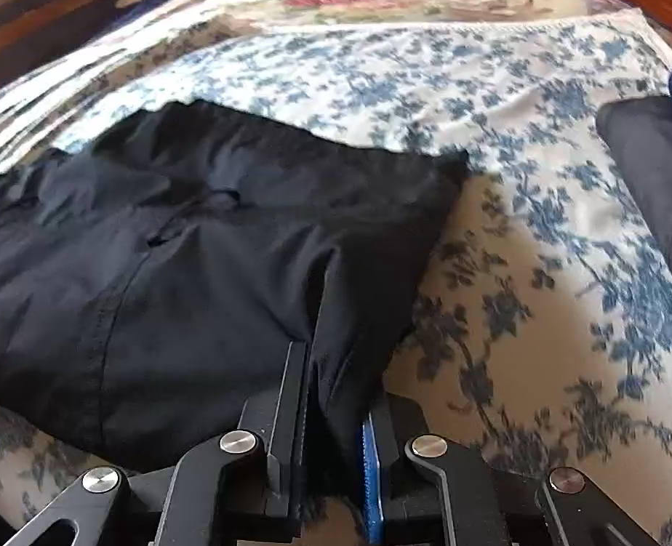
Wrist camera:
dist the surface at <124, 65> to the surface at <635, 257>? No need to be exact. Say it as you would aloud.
Seven hundred seventy-six millimetres

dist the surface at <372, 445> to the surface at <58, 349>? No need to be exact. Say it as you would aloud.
One hundred seventy-three millimetres

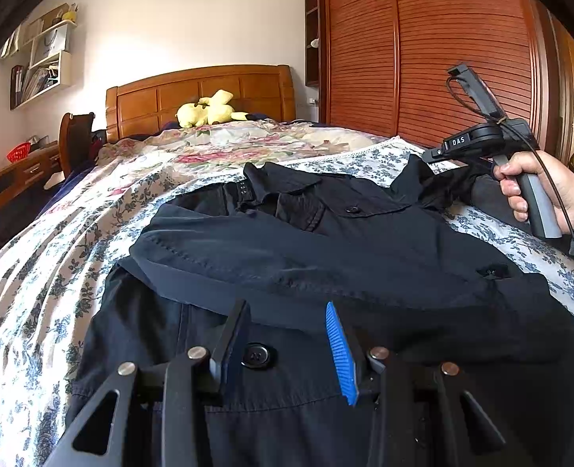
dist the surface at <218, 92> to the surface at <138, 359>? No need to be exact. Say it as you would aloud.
One thousand seven hundred seventeen millimetres

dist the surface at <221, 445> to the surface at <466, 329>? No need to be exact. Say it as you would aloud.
One hundred ninety-eight millimetres

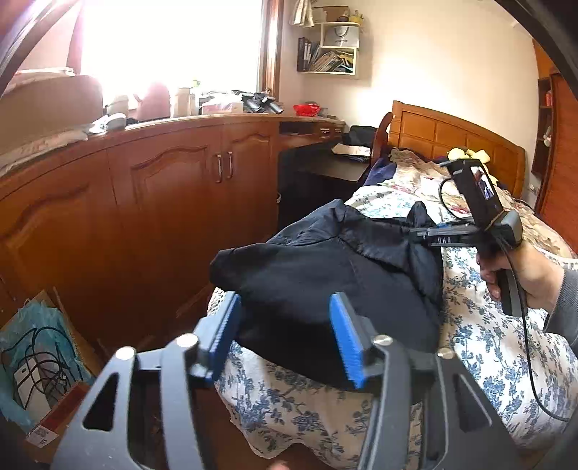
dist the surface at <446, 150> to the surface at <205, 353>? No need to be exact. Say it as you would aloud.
Two thousand one hundred fourteen millimetres

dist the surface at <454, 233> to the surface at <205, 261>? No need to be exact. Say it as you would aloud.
Seven hundred twenty-four millimetres

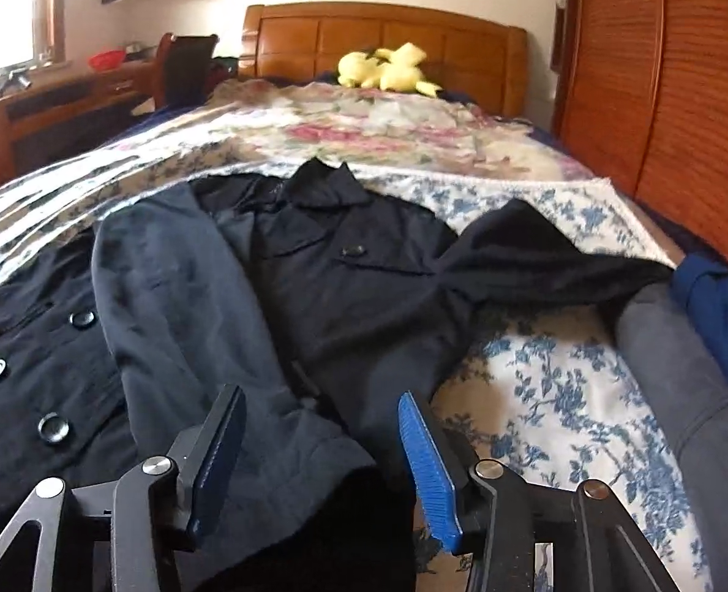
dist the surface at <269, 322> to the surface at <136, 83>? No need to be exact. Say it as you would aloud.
One thousand nine hundred three millimetres

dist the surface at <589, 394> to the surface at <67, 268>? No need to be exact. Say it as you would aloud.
Five hundred twenty-eight millimetres

